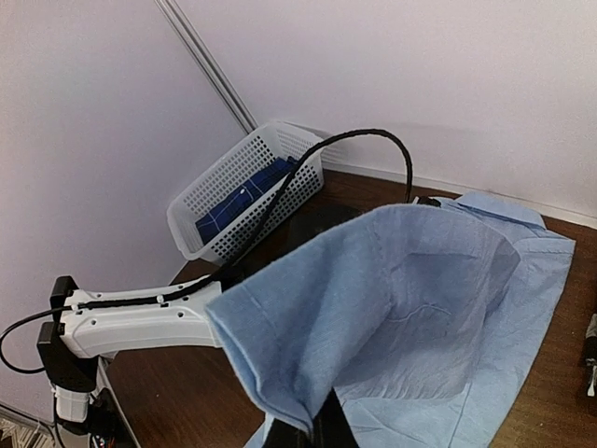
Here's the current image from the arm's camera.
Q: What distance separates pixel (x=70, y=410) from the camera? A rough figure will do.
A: 359 millimetres
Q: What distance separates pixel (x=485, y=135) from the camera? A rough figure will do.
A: 412 millimetres
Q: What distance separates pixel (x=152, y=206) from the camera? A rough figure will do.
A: 697 millimetres
